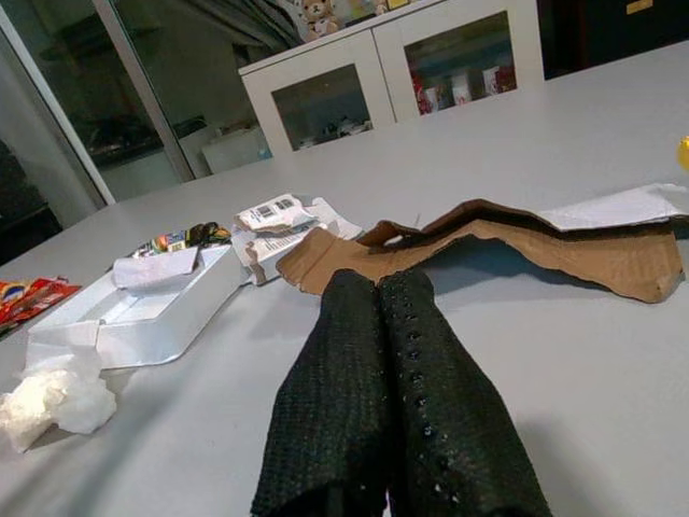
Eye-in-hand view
Find the brown cardboard strip and give the pixel.
(587, 255)
quick q: pixel (490, 392) under 5 cm from the cam?
Nope.
Point to the crumpled tissue, then give the depth in cm.
(55, 399), 24.9 cm
Estimate how far from the lens pixel (268, 324) is. Give it in cm. Reply in plain English.
That's 29.6 cm.
